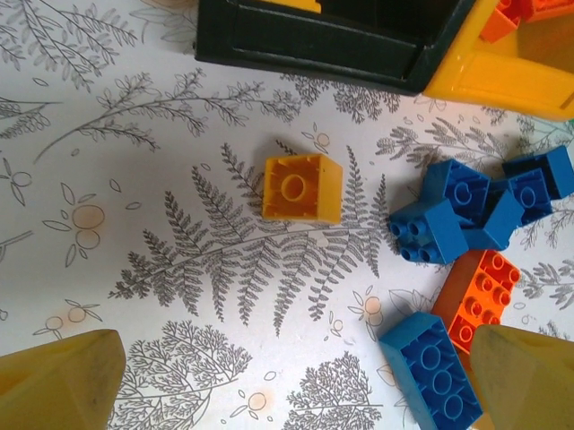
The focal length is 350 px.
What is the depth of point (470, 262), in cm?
21.4
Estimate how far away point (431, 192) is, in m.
0.205
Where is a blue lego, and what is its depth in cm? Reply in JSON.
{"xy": [419, 351], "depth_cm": 18.5}
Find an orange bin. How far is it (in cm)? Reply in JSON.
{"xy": [521, 72], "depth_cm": 19.5}
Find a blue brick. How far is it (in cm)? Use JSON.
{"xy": [449, 179], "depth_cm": 20.5}
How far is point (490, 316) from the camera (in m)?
0.203
